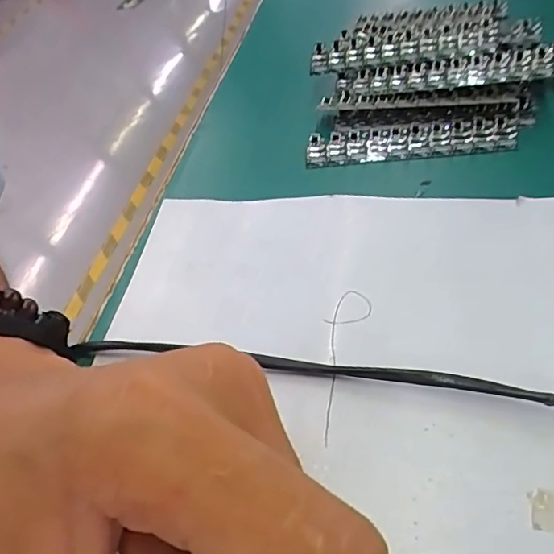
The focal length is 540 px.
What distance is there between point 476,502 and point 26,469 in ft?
0.409

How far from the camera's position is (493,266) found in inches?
11.07

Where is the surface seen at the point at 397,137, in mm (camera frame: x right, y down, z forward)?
(67, -77, 300)

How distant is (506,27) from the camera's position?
334 mm

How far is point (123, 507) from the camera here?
0.094 meters

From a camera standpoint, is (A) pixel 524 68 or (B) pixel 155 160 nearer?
(A) pixel 524 68

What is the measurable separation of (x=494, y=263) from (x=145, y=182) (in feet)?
4.910

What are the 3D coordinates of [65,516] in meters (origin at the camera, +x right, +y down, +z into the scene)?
(-0.039, 0.044, 0.100)

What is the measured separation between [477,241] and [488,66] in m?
0.109

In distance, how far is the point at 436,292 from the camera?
298 mm

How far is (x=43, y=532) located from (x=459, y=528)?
11.4 cm

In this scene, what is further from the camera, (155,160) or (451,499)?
(155,160)

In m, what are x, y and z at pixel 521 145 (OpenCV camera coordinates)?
(0.129, -0.069, 0.286)

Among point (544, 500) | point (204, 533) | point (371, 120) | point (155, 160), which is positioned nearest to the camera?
point (204, 533)

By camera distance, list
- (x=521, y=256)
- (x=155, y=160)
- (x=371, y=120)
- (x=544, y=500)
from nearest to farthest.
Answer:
(x=544, y=500), (x=521, y=256), (x=371, y=120), (x=155, y=160)

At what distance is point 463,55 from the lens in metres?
0.319

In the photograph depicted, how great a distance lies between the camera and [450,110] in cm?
30.0

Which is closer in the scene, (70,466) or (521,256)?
(70,466)

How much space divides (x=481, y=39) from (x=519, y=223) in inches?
5.05

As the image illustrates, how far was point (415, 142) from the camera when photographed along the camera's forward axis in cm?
29.5

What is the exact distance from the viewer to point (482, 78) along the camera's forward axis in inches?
11.99

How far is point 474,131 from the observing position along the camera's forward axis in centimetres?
29.3
